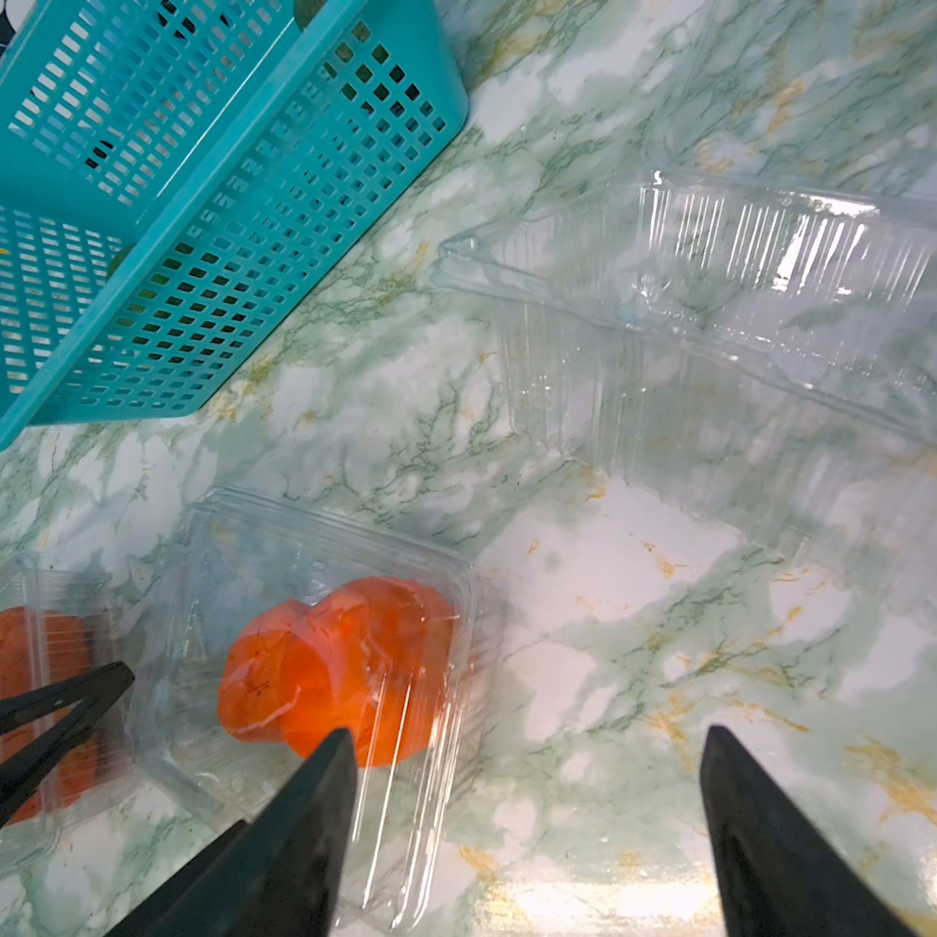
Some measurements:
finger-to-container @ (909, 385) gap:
19 cm.
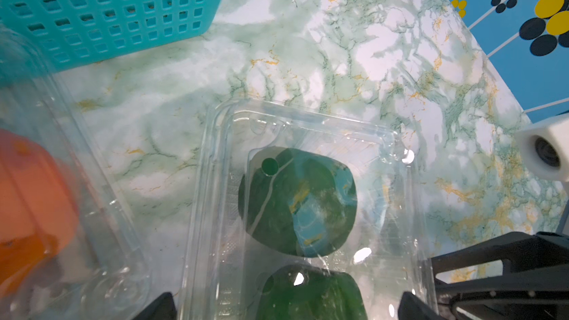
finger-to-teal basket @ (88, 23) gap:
17 cm.
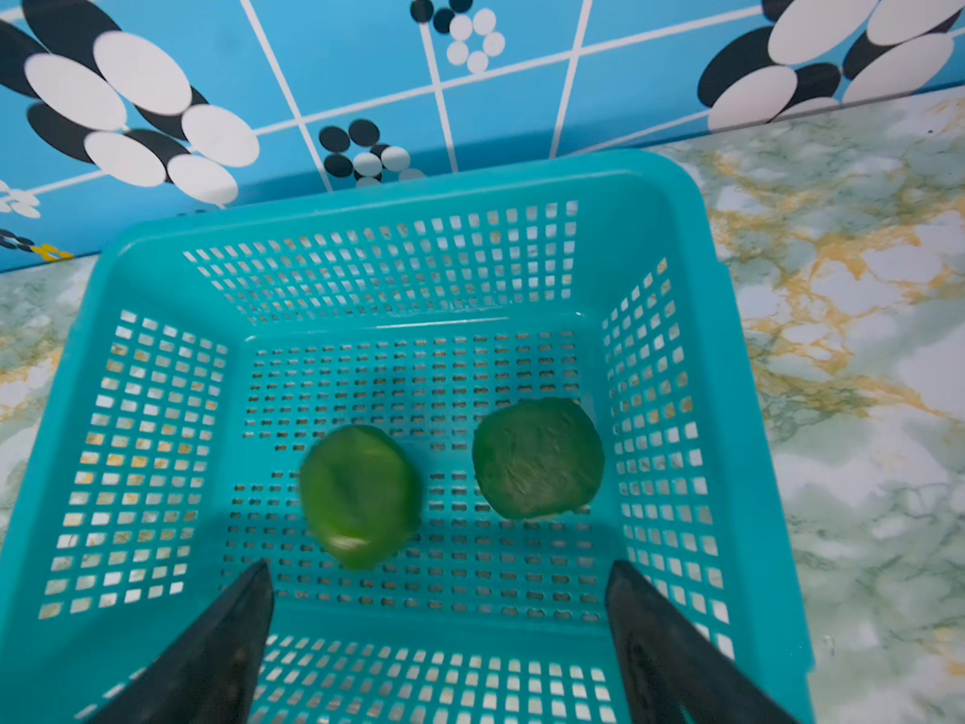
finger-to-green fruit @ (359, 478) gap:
14 cm.
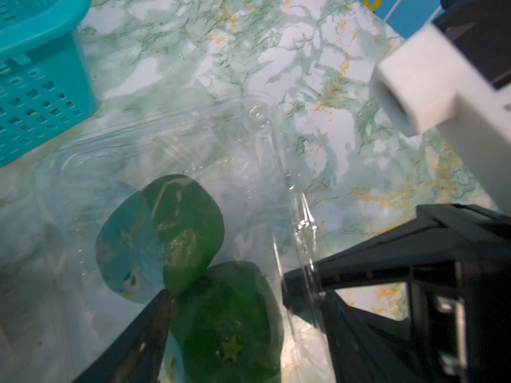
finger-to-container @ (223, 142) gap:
15 cm.
